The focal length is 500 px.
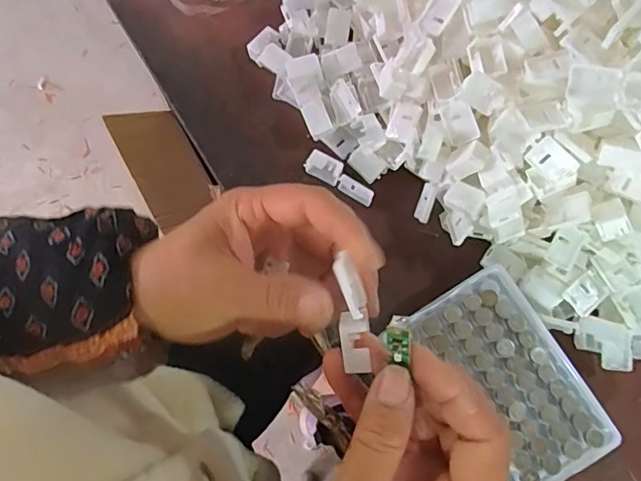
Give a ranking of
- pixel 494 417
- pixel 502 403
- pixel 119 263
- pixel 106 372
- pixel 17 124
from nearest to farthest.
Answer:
pixel 494 417, pixel 119 263, pixel 106 372, pixel 502 403, pixel 17 124

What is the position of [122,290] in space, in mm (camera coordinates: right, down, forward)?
(-97, 24, 242)

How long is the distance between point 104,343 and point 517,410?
0.241m

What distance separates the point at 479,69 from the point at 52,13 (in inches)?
51.26

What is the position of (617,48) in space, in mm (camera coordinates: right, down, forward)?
(173, -112, 289)

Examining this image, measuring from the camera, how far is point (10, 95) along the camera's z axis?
119.6cm

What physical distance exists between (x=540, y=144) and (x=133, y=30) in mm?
325

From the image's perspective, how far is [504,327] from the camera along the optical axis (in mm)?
320

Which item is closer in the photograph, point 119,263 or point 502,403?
point 119,263

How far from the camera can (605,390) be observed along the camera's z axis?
0.343 m

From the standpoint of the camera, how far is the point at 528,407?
0.310m

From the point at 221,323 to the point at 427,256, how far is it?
7.10 inches

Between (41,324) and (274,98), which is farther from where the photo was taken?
(274,98)

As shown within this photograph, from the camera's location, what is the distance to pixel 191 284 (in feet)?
0.774

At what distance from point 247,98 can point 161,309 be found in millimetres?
212

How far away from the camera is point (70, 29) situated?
48.23 inches

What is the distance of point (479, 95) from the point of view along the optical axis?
0.308 metres

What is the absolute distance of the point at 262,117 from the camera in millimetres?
390

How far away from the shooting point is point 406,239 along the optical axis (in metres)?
0.368

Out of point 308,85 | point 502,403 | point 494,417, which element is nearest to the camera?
point 494,417

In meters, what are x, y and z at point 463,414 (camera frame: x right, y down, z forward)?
(0.055, 0.068, 0.192)

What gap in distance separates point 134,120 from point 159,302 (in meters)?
0.768
